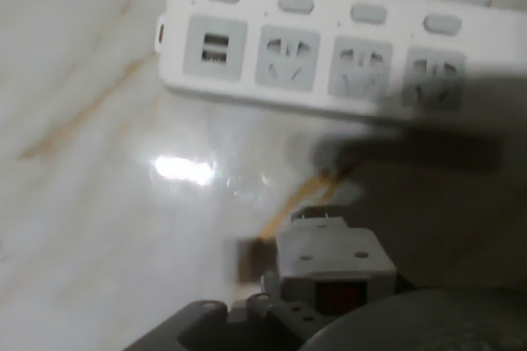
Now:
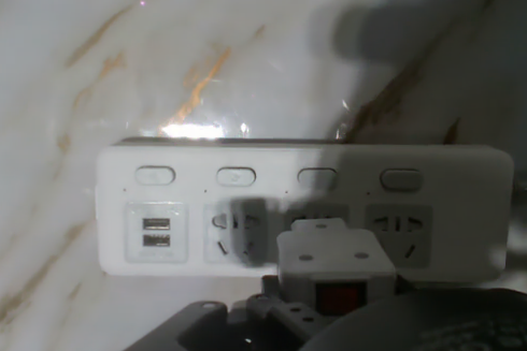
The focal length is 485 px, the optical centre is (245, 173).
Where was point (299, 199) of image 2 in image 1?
[349, 32]
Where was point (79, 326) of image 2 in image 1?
[119, 157]
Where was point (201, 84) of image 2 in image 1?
out of view
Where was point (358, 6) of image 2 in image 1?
out of view
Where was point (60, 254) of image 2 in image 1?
[113, 84]
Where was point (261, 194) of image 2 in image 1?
[316, 24]
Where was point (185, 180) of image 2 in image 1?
[249, 1]
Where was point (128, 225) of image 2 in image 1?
[190, 38]
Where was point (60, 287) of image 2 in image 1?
[108, 115]
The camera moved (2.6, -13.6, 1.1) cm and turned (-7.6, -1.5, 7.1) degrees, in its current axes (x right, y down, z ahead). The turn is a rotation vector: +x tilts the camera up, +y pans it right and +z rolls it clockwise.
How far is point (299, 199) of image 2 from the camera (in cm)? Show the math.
Same point in image 1: (349, 32)
Lens distortion: small
With the camera's turn undone = (349, 32) rotated by (7.6, 1.5, -7.1) degrees = (345, -55)
Shift in y = -55 - 199 = -254 px
Pixels from centre = -55 - 173 = -228 px
Depth = (focal length · move down - pixels from centre · move ahead) / shift = (485 · (-13.6) - (-228) · 1.1) / (-254) = (-6596 - (-250.8)) / (-254) = -6345.2 / (-254) = 25.0 cm
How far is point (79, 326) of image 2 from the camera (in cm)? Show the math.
Same point in image 1: (119, 157)
Lens distortion: small
With the camera's turn undone = (119, 157) rotated by (7.6, 1.5, -7.1) degrees = (126, 108)
Shift in y = 108 - 326 = -218 px
Pixels from centre = 108 - 173 = -65 px
Depth = (focal length · move down - pixels from centre · move ahead) / shift = (485 · (-13.6) - (-65) · 1.1) / (-218) = (-6596 - (-71.5)) / (-218) = -6524.5 / (-218) = 29.9 cm
